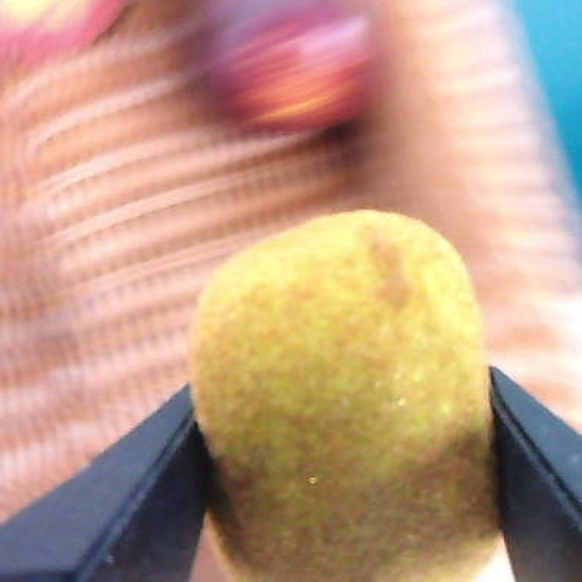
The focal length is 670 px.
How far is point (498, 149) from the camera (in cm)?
20.2
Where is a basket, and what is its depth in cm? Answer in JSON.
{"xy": [62, 200], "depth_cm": 24.5}
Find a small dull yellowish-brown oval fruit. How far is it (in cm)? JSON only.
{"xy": [343, 406], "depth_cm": 9.1}
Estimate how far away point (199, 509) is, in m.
0.10
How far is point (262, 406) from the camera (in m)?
0.09
